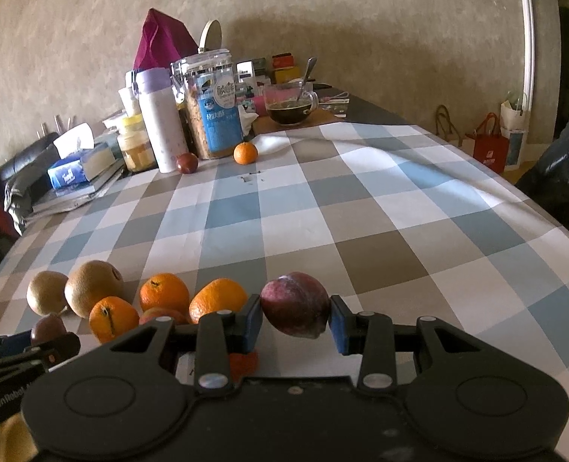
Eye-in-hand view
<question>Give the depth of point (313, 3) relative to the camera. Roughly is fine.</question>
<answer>About 1.17 meters.</answer>
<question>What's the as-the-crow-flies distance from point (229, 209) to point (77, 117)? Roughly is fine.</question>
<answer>About 1.75 meters.</answer>
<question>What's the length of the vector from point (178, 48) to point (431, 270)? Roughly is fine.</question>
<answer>About 1.05 meters.</answer>
